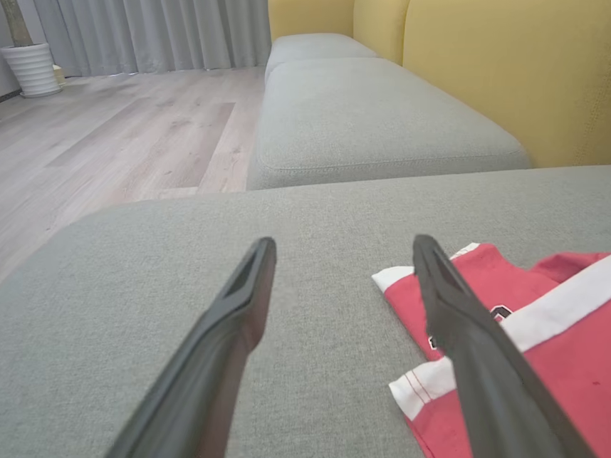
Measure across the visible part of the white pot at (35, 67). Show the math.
Real size ≈ 28.7 cm
Edges: (14, 74), (52, 63)
Size in pixels = √((52 − 14)² + (74 − 63)²) = 40 px
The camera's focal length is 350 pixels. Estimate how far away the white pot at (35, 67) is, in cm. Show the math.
Depth = focal length × real size ÷ size in pixels = 350 × 28.7 ÷ 40 = 251.1 cm
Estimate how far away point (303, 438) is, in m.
0.200
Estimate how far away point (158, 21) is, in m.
3.218
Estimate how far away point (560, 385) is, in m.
0.184
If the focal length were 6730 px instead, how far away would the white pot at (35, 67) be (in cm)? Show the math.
Depth = focal length × real size ÷ size in pixels = 6730 × 28.7 ÷ 40 = 4828.8 cm
